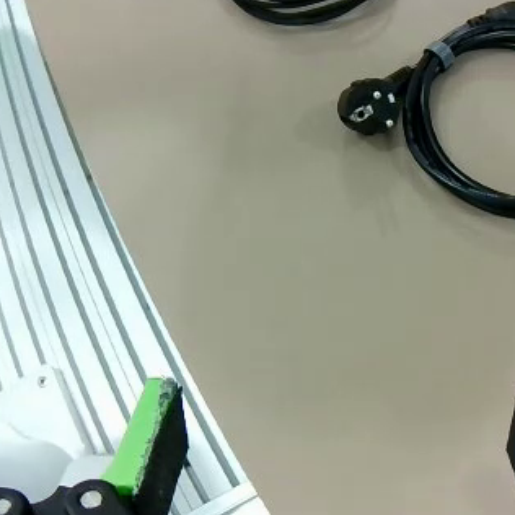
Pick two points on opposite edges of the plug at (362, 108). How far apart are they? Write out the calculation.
Actual size ≈ 4.2 cm
Edges: (340, 115), (401, 98)
Size in pixels = √((401 - 340)² + (115 - 98)²) = 63 px
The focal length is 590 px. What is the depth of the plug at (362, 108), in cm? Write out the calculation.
Distance = focal length × actual size / size in pixels = 590 × 4.2 / 63 = 39.3 cm
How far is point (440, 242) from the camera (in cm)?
35.7
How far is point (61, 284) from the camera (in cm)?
54.3
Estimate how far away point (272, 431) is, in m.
0.33
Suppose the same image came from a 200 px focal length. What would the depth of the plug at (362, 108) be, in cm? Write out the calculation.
Distance = focal length × actual size / size in pixels = 200 × 4.2 / 63 = 13.3 cm
